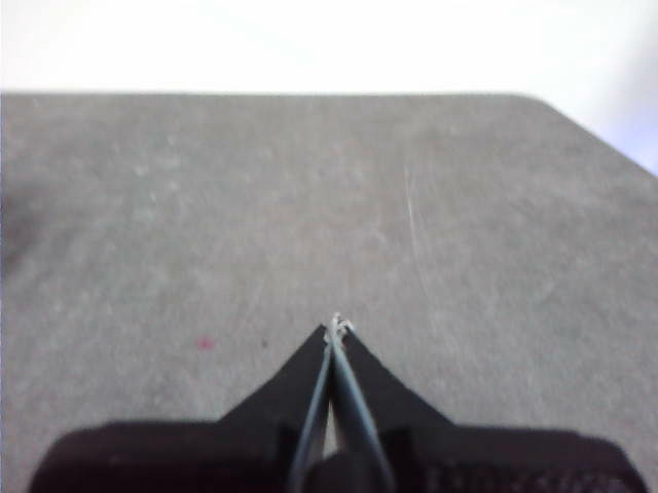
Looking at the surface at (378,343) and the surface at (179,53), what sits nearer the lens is the surface at (378,343).
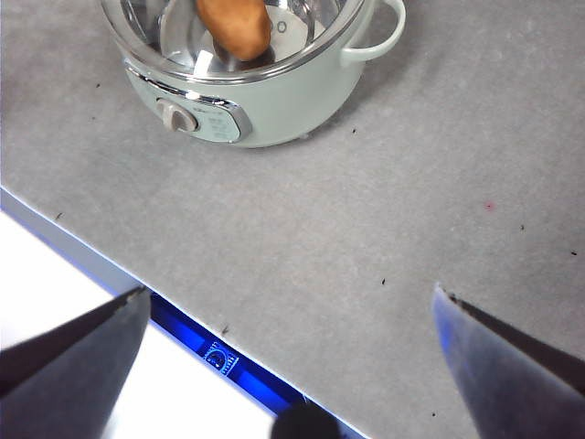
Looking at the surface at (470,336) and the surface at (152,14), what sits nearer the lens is the surface at (470,336).
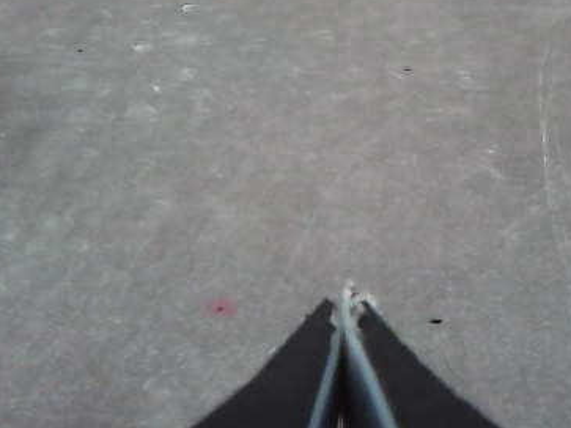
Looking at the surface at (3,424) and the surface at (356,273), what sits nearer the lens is the surface at (3,424).
